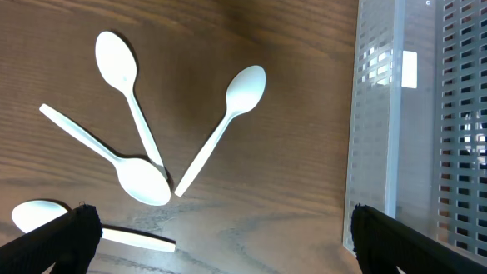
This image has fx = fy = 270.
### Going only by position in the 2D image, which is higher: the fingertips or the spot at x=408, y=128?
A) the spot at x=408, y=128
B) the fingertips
A)

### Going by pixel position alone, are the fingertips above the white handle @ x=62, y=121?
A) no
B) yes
A)

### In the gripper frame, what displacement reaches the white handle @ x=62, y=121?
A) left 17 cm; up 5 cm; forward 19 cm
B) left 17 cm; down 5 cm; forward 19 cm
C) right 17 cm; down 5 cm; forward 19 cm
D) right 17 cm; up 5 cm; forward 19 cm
B)

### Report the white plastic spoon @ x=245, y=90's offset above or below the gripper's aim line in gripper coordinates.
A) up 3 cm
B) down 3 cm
B)

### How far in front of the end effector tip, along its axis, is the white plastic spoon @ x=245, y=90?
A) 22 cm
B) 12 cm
A)

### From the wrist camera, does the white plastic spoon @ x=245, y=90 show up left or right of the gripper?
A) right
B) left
A)

